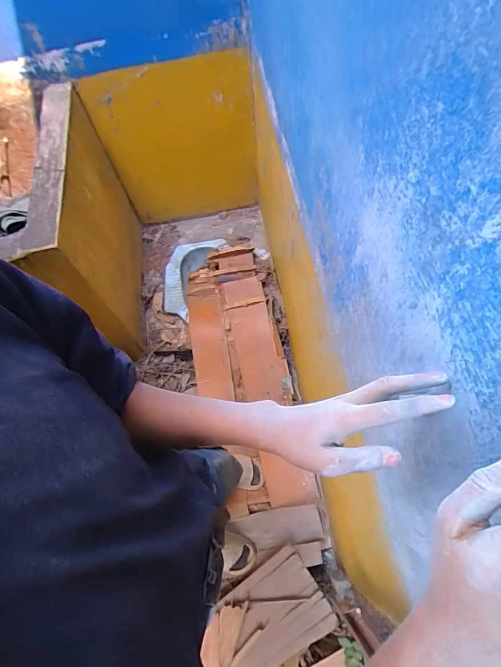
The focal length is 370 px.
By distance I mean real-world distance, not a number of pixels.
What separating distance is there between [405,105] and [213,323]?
1313 mm

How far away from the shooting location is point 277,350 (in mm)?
1523

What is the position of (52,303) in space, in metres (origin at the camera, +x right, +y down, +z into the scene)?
(-0.156, -0.024, 0.291)

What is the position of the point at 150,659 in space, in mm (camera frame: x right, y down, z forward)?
(-69, 224, 253)

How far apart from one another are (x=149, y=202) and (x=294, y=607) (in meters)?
1.807

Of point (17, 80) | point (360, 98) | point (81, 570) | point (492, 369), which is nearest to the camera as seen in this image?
point (81, 570)

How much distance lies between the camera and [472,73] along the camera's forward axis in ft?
0.812

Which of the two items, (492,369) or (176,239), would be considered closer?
(492,369)

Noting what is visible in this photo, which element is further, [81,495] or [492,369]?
[492,369]

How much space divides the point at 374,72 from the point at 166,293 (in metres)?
1.458

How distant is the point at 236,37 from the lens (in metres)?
1.219

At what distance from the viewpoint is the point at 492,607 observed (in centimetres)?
20.5

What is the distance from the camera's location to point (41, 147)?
117.3 centimetres

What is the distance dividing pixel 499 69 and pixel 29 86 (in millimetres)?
1649

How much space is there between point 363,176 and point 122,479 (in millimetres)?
431

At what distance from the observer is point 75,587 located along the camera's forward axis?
0.207 metres

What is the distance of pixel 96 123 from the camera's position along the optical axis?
150.9cm

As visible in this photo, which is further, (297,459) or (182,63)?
(182,63)

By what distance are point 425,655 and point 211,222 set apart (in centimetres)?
186.8

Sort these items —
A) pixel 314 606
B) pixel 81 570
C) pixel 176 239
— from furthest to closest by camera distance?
pixel 176 239 → pixel 314 606 → pixel 81 570

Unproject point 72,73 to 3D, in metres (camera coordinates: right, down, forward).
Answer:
(-0.640, -0.935, 1.328)

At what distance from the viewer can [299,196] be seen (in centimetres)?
90.5

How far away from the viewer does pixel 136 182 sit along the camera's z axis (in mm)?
1765
